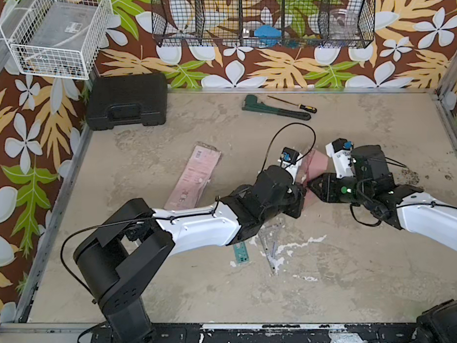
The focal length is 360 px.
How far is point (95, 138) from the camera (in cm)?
111.2
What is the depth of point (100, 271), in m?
0.470
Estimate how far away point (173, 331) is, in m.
0.773
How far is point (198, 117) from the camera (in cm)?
116.1
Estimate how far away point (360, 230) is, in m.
0.923
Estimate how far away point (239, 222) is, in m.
0.630
